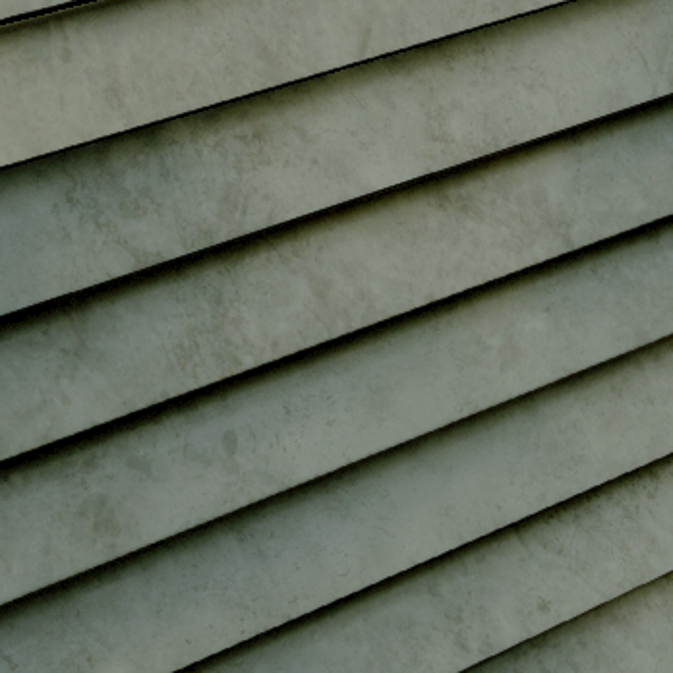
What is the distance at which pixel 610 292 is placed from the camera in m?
1.41

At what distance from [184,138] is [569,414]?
986 mm

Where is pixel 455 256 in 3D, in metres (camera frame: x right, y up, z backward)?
(0.25, 0.16, -1.34)

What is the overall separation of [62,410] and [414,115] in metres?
0.92

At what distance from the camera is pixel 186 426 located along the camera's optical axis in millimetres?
1192

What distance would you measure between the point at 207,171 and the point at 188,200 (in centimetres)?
7

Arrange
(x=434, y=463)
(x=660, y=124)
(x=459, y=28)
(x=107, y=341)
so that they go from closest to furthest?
(x=107, y=341) < (x=434, y=463) < (x=459, y=28) < (x=660, y=124)

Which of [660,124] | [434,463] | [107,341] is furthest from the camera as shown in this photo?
[660,124]

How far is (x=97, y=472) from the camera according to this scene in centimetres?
115

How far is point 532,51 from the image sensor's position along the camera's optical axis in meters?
1.43

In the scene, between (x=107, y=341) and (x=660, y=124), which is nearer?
(x=107, y=341)

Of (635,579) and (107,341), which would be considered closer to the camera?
(107,341)

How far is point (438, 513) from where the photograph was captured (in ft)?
4.18

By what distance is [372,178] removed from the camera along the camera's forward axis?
131 centimetres

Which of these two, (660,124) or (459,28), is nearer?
(459,28)

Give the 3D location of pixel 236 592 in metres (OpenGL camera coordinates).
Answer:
(-0.20, -0.51, -1.17)

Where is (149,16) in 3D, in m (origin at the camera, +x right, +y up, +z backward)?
(-0.36, 0.60, -1.26)

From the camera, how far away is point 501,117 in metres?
1.39

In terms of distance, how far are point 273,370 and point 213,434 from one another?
0.17 metres

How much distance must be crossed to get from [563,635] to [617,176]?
1016 millimetres

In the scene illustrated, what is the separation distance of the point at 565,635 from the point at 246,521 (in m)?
0.75

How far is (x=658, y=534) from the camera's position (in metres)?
1.38

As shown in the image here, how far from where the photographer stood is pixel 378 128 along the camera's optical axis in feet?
4.36
